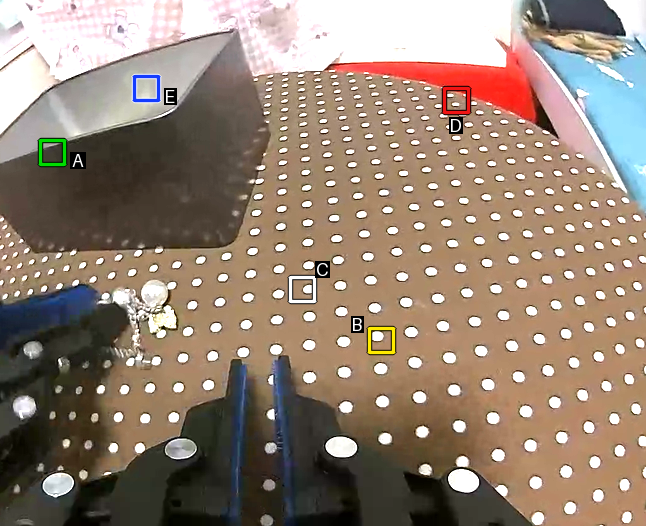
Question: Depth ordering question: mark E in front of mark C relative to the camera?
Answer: Nope

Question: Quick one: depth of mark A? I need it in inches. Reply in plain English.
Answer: I'd estimate 5.1 inches.

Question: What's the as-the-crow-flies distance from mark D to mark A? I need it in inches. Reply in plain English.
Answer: Somewhere around 8.8 inches.

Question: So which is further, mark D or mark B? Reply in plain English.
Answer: Mark D, I'd say.

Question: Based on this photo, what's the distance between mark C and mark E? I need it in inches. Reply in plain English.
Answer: Close to 6.2 inches.

